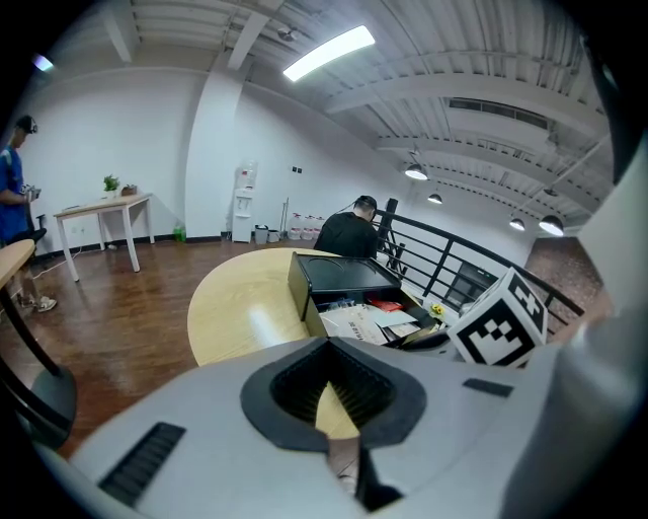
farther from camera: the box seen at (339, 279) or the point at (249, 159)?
point at (249, 159)
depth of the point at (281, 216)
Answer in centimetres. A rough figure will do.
284
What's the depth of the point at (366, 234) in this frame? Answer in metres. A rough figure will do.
1.11
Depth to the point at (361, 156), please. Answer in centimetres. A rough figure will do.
331
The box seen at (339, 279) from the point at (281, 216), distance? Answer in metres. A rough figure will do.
2.84
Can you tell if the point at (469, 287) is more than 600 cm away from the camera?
No
